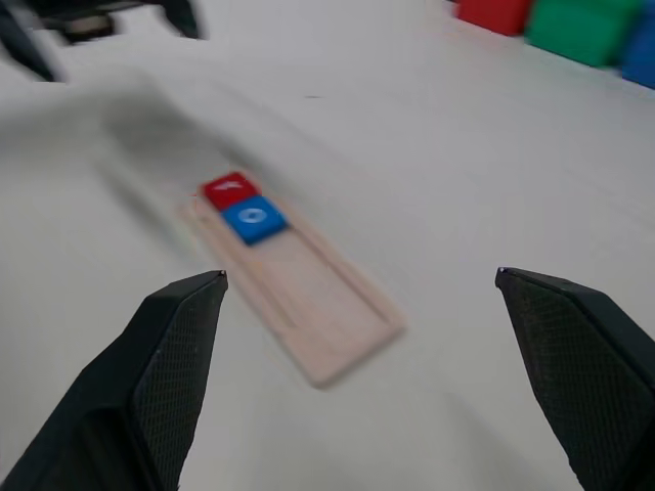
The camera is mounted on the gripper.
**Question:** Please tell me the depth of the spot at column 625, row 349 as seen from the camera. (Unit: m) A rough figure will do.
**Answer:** approximately 0.06 m

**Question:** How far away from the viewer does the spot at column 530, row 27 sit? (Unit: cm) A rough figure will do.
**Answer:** approximately 55 cm

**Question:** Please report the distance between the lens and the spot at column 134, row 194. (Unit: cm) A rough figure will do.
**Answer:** approximately 28 cm

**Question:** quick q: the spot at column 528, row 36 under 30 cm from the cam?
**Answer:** no

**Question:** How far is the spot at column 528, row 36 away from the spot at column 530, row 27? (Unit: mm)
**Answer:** approximately 12 mm

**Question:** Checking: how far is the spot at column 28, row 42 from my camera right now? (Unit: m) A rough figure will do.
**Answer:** approximately 0.21 m

